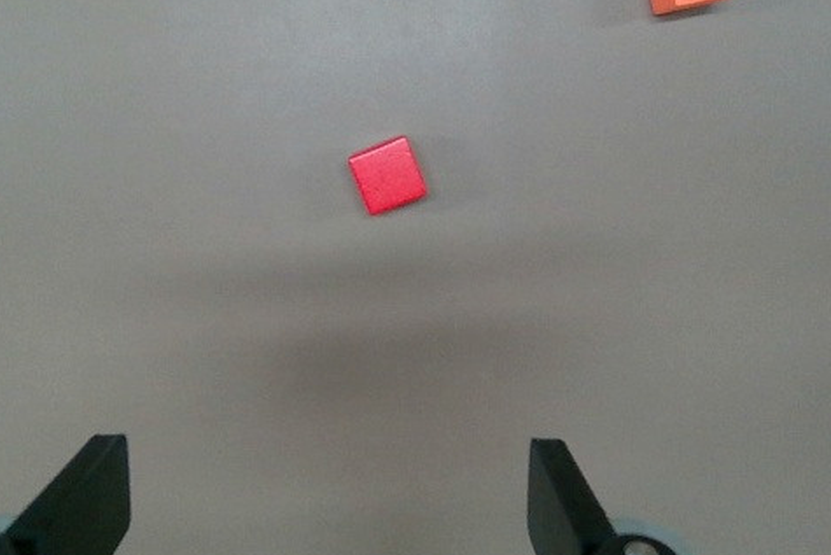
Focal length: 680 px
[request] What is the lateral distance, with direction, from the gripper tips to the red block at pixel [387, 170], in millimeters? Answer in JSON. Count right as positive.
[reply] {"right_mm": 20}
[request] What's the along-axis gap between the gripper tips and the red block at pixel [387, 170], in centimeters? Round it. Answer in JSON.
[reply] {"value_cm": 38}
